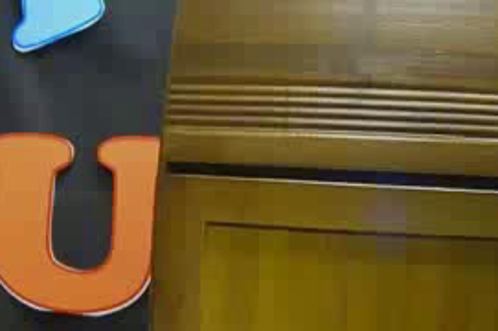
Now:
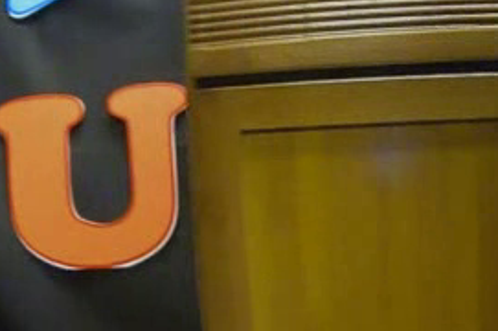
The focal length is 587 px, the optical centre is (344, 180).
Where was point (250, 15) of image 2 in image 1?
[231, 102]
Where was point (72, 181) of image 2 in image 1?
[53, 224]
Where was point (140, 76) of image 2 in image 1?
[133, 127]
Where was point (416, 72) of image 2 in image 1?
[392, 180]
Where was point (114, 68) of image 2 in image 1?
[109, 116]
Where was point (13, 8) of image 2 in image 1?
[18, 40]
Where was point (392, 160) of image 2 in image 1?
[356, 268]
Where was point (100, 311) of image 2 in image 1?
out of view
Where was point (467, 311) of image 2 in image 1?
out of view
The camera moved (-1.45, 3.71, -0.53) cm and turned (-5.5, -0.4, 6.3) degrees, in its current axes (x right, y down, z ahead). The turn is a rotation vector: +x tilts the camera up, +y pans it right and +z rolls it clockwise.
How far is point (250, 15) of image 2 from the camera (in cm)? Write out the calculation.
In image 1: (231, 102)
Lens distortion: too large to triangulate
Depth ≈ 33.8 cm
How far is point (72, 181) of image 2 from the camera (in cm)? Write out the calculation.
In image 1: (53, 224)
Lens distortion: too large to triangulate
Depth ≈ 76.3 cm
